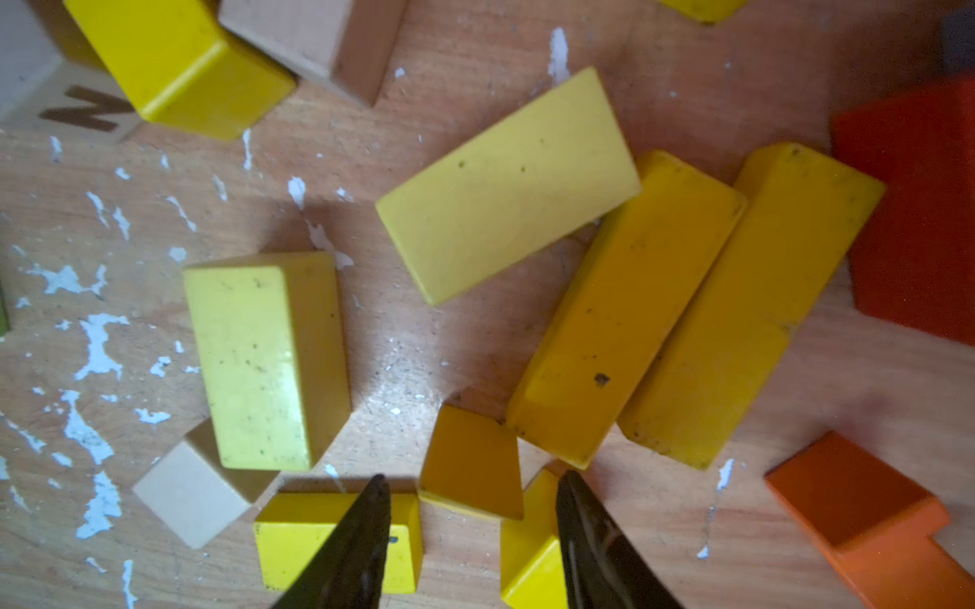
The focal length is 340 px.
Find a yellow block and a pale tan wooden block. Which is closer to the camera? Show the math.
Yellow block: at (546, 170), depth ≈ 8.1 cm
Pale tan wooden block: at (198, 496), depth ≈ 10.8 cm
Depths: 8.1 < 10.8
Answer: yellow block
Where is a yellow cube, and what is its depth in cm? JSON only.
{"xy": [262, 301], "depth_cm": 9.3}
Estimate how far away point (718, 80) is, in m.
0.101
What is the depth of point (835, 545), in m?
0.100
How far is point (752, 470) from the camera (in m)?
0.126
